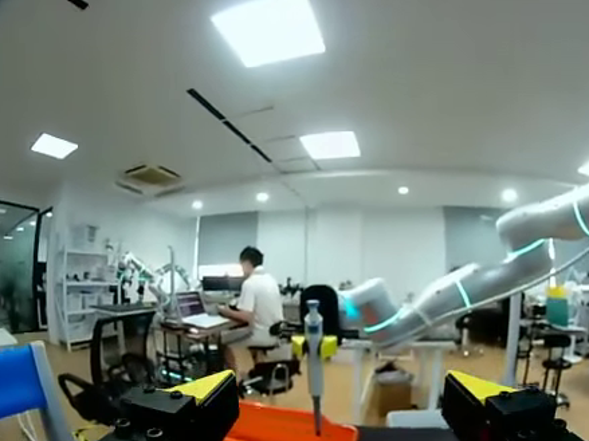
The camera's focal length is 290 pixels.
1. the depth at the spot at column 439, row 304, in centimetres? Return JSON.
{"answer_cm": 52.9}
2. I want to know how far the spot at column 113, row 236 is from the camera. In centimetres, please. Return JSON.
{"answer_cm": 435.7}
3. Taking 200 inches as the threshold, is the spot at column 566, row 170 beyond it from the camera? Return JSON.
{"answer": false}
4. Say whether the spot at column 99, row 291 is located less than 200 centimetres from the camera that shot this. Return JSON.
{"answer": false}
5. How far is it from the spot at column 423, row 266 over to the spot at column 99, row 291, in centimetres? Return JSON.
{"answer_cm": 576.6}
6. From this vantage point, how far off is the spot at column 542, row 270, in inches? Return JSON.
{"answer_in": 17.0}
